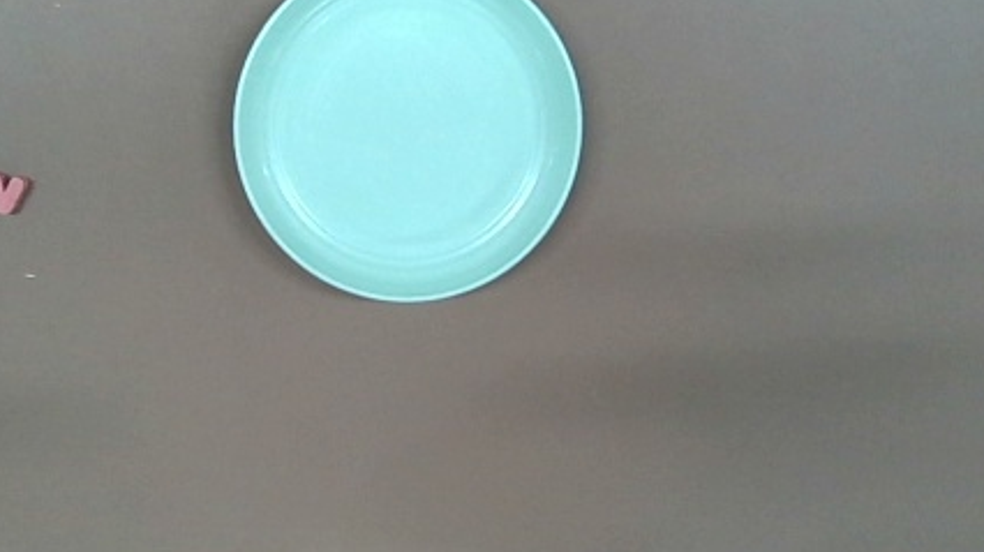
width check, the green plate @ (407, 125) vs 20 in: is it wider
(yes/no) no
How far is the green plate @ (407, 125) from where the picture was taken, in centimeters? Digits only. 52.7
